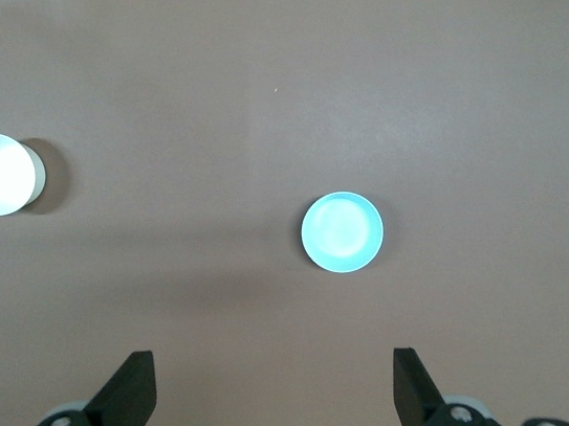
**How far is it from pixel (543, 63) over to pixel (125, 267)? (in mm) Reply in plain English.**
The real-world distance between pixel (543, 63) and pixel (125, 267) is approximately 725 mm.

**How far is it from pixel (378, 166) over to pixel (139, 225)? (in mm) Reply in plain English.**
The real-world distance between pixel (378, 166) and pixel (139, 225) is approximately 387 mm.

**How far is it from pixel (272, 252) over to pixel (197, 45)? (in mm) Reply in plain English.**
The real-world distance between pixel (272, 252) and pixel (197, 45) is approximately 339 mm.

